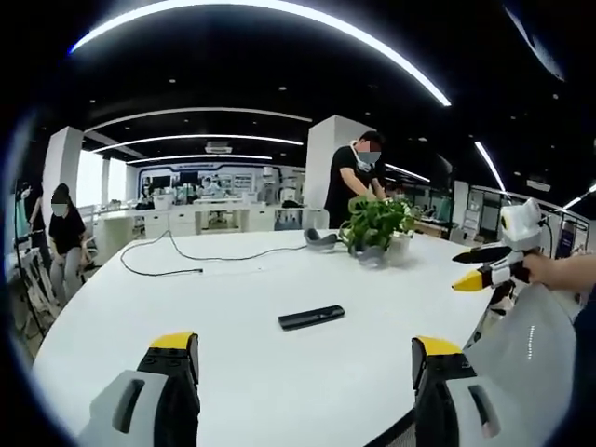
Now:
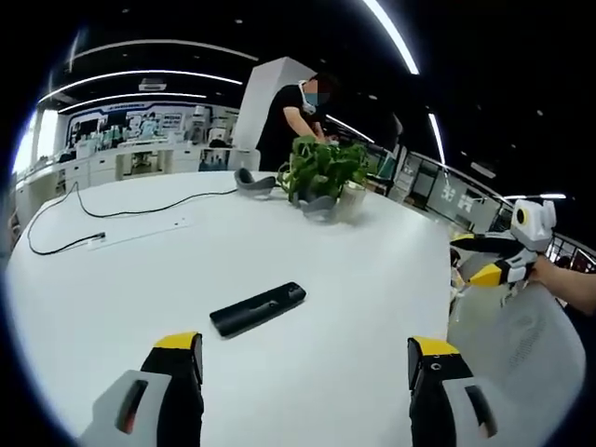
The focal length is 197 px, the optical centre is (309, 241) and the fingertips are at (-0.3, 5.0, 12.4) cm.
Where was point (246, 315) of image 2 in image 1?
[301, 320]
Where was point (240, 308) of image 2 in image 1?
[298, 316]
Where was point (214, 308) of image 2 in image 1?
[281, 314]
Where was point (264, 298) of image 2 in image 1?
[316, 312]
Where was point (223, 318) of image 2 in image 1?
[286, 320]
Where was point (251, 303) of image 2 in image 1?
[306, 314]
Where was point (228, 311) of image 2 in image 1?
[290, 317]
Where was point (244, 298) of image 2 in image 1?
[302, 311]
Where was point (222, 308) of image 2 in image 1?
[286, 315]
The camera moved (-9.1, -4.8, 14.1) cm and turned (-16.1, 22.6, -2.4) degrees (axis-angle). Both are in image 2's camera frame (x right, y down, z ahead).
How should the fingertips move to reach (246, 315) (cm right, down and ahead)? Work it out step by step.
In image 1: (301, 320)
Lens distortion: small
Without the rotation = (301, 320) rotated by (16.1, -22.6, 2.4) degrees = (218, 263)
Parallax in y = 263 - 315 = -52 px
Pixels from centre = 263 - 241 = 22 px
Depth = (focal length × move down - pixels from centre × move ahead) / parallax = (197 × (-4.8) - 22 × 14.1) / (-52) = (-945.6 - 310.2) / (-52) = -1255.8 / (-52) = 24.1 cm
Right of the camera ≈ -8.4 cm
Down from the camera ≈ 9.8 cm
From the fingertips = (right, down, depth) - fingertips = (-8.4, 9.8, 24.1) - (-0.3, 5.0, 12.4) = (-8.1, 4.8, 11.7) cm
Would the fingertips close on that exact spot? no
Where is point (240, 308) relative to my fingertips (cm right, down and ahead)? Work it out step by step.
In image 1: (298, 316)
Lens distortion: small
Without the rotation = (298, 316) rotated by (16.1, -22.6, 2.4) degrees = (215, 259)
Parallax in y = 259 - 308 = -49 px
Pixels from centre = 259 - 241 = 18 px
Depth = (focal length × move down - pixels from centre × move ahead) / parallax = (197 × (-4.8) - 18 × 14.1) / (-49) = (-945.6 - 253.8) / (-49) = -1199.4 / (-49) = 24.5 cm
Right of the camera ≈ -9.3 cm
Down from the camera ≈ 9.1 cm
From the fingertips = (right, down, depth) - fingertips = (-9.3, 9.1, 24.5) - (-0.3, 5.0, 12.4) = (-9.0, 4.1, 12.1) cm
Would the fingertips close on that exact spot? no
